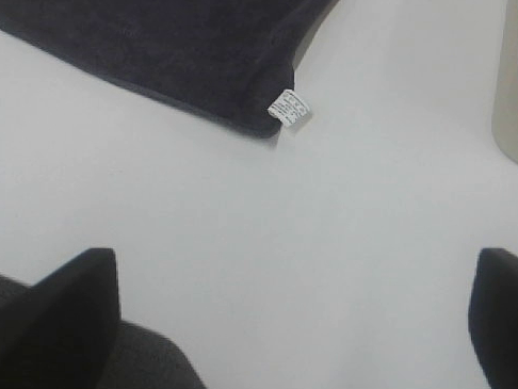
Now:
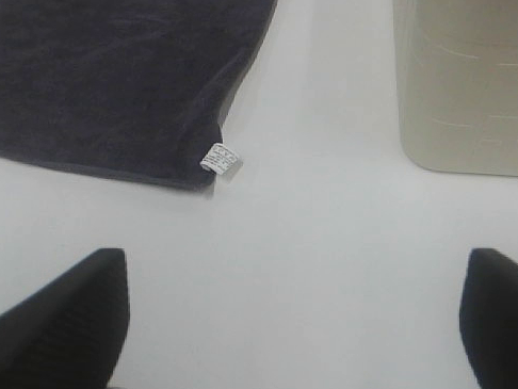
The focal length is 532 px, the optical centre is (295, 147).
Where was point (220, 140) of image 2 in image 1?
[291, 86]
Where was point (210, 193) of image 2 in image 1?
[273, 143]
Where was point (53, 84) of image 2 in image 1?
out of view
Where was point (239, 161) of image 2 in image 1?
[309, 113]
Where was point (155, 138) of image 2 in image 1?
[224, 69]
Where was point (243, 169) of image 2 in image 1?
[312, 123]
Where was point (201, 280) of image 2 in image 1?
[252, 238]
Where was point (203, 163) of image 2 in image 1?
[270, 110]
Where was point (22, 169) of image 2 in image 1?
[86, 80]
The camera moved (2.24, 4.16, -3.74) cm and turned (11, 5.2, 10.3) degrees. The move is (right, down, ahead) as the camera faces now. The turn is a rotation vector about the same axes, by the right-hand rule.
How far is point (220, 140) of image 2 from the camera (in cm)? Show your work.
Match in image 1: (291, 86)
Lens distortion: small
Corrected for the turn = (291, 86) rotated by (-11, -5.2, -10.3) degrees = (241, 194)
Disparity in y = 194 - 140 = 54 px
Pixels from centre = 194 - 147 = 47 px
Depth = (focal length * move down - pixels from centre * move ahead) / disparity = (532 * 4.16 - 47 * (-3.74)) / 54 = (2213.12 - (-175.78)) / 54 = 2388.9 / 54 = 44.2 cm
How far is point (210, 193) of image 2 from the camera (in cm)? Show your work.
Match in image 1: (273, 143)
Lens distortion: small
Corrected for the turn = (273, 143) rotated by (-11, -5.2, -10.3) degrees = (233, 255)
Disparity in y = 255 - 193 = 62 px
Pixels from centre = 255 - 147 = 108 px
Depth = (focal length * move down - pixels from centre * move ahead) / disparity = (532 * 4.16 - 108 * (-3.74)) / 62 = (2213.12 - (-403.92)) / 62 = 2617.04 / 62 = 42.2 cm
